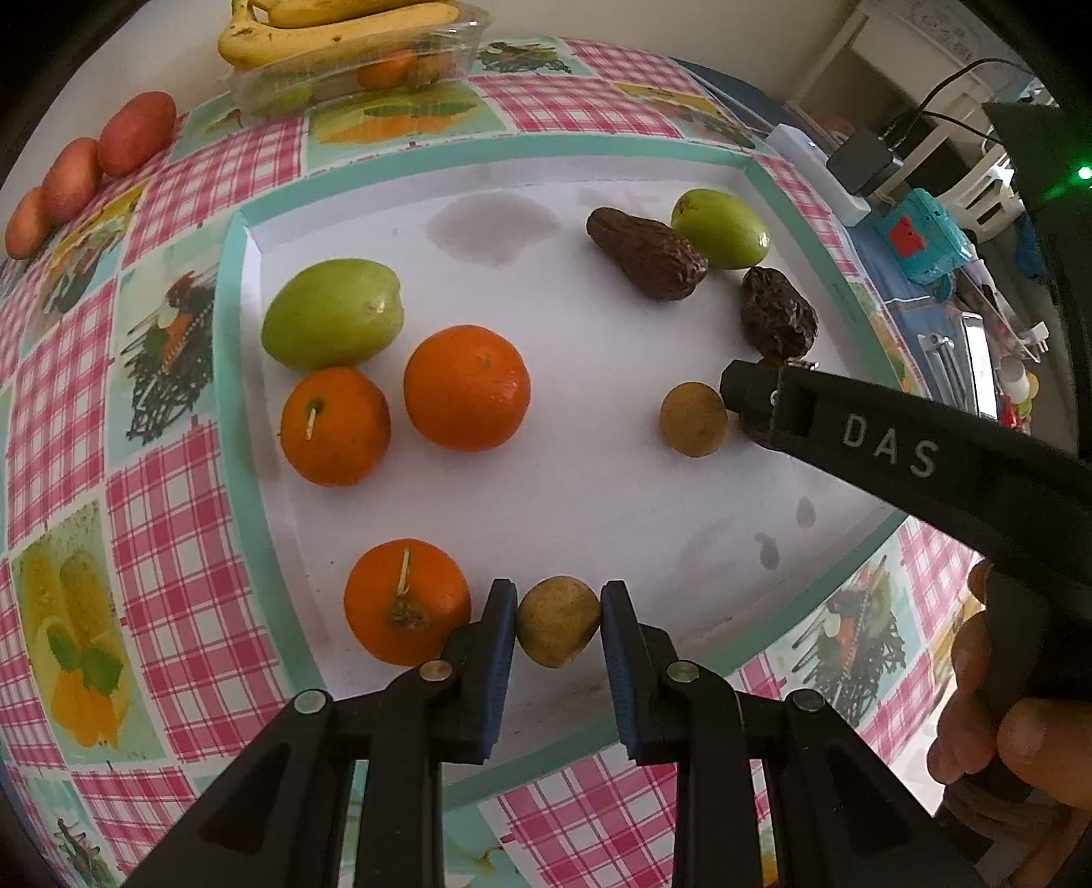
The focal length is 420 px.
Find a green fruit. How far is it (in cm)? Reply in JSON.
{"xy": [718, 223], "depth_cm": 15.6}
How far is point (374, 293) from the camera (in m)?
0.113
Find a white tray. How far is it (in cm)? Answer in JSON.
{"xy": [718, 541], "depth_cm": 15.4}
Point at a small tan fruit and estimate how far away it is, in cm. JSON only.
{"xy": [559, 612], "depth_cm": 11.2}
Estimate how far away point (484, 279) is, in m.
0.156
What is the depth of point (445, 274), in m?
0.152
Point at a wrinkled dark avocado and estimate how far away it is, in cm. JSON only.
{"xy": [779, 319], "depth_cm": 15.5}
